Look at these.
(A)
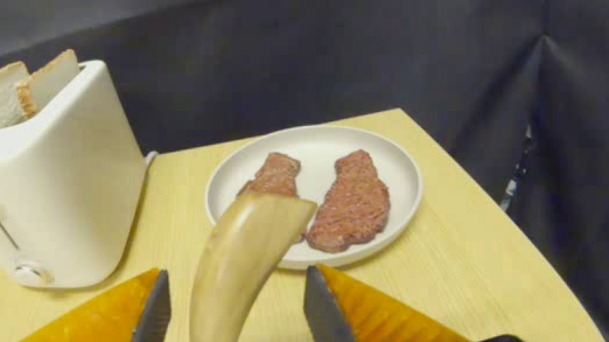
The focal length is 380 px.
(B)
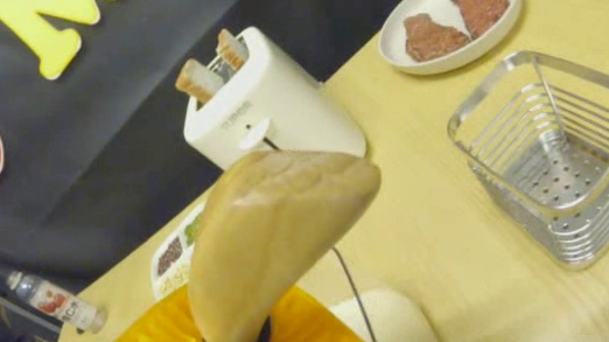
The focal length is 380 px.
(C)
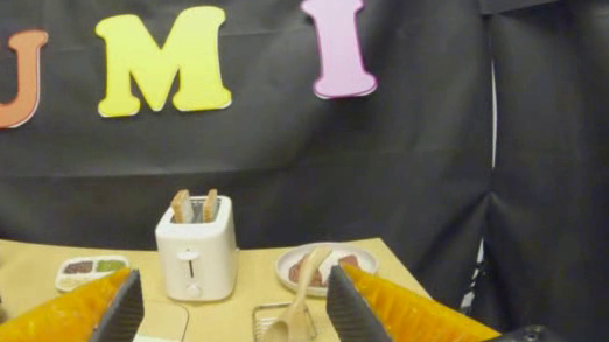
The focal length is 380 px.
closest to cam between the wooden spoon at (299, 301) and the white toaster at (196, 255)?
Going with the wooden spoon.
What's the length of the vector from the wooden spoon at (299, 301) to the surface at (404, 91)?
Approximately 0.712 m.
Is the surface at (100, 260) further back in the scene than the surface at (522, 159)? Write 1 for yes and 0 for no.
0
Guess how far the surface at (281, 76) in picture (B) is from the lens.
0.326 m from the camera.
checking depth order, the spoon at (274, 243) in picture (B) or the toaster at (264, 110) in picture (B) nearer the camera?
That's the spoon.
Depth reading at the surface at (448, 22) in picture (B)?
The surface at (448, 22) in picture (B) sits about 0.436 m away.
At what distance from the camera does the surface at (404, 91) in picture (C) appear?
0.972 m, roughly.
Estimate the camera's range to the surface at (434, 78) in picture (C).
I'd say 0.976 m.
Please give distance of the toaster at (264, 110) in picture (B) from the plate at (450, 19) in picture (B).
I get 0.304 m.
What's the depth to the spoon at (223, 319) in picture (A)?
It's roughly 0.122 m from the lens.
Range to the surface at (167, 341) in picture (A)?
It's about 0.237 m away.
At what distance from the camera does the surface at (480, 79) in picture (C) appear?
I'd say 0.987 m.
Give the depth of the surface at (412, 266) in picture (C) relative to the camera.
The depth is 1.088 m.
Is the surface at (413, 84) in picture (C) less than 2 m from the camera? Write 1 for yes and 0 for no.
1
